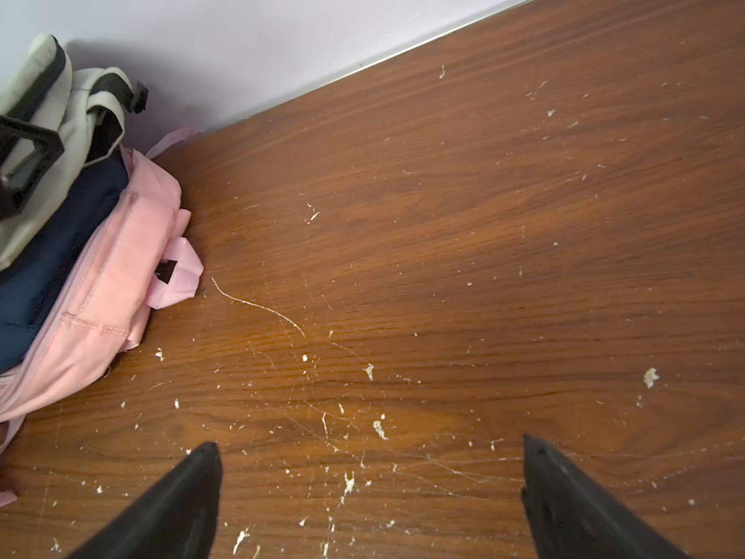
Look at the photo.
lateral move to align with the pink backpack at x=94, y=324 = left by 26.1 centimetres
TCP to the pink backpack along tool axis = 19.9 centimetres
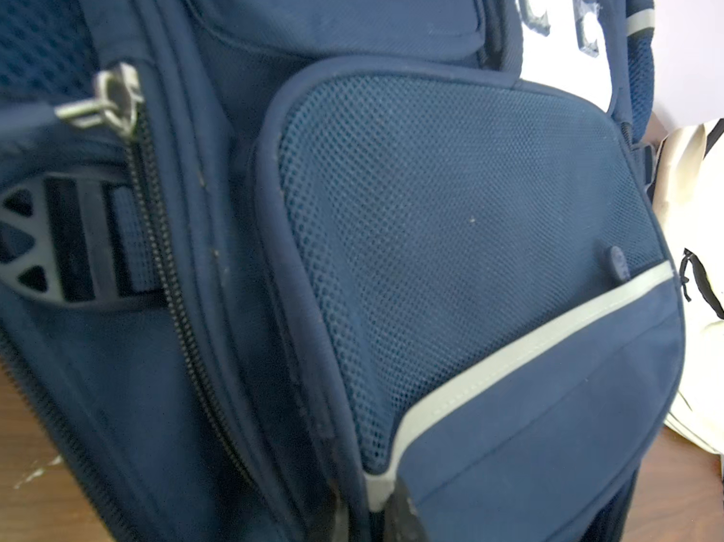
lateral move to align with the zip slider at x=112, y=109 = left by 5.3 centimetres
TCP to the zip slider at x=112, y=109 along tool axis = 1.5 centimetres
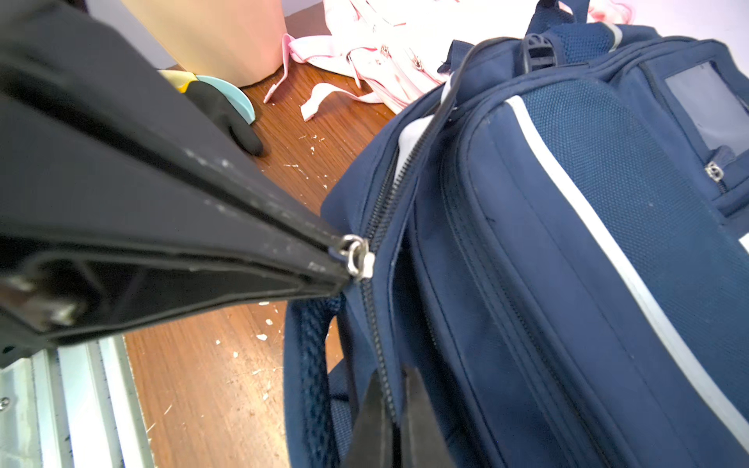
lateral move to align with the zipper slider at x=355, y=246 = left by 0.6 centimetres
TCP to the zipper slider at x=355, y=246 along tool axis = 1.5 centimetres
